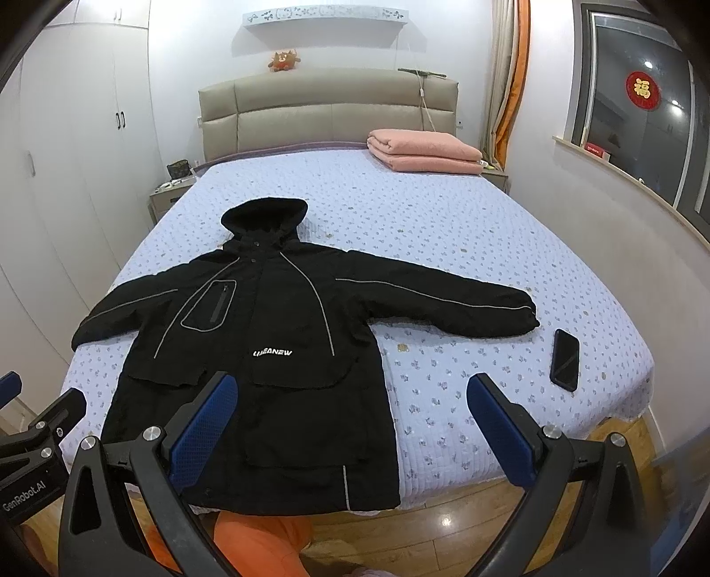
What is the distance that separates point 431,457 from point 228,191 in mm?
1313

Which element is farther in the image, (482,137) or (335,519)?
(482,137)

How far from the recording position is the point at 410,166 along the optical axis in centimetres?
134.6

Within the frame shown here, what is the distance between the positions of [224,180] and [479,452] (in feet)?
5.178

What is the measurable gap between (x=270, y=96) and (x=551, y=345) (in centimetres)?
202.9

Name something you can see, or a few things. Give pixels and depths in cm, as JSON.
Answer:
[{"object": "black phone", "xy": [565, 360], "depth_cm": 48.9}, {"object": "bedspread", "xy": [444, 231], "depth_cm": 88.9}]

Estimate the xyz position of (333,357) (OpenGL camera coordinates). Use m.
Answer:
(-0.039, -0.111, -0.482)

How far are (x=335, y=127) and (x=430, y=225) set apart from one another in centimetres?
120.8

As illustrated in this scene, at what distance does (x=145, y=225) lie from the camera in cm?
163.0

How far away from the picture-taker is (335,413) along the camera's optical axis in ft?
1.334

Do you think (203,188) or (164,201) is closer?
(203,188)

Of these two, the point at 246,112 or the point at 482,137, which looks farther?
the point at 482,137

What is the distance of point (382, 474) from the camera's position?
1.141ft

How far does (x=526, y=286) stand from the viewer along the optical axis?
687mm

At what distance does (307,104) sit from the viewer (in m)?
1.533

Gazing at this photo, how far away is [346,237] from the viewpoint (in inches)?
33.12

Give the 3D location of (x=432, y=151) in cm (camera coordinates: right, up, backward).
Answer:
(43.5, 80.8, -134.2)

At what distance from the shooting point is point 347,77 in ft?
4.733
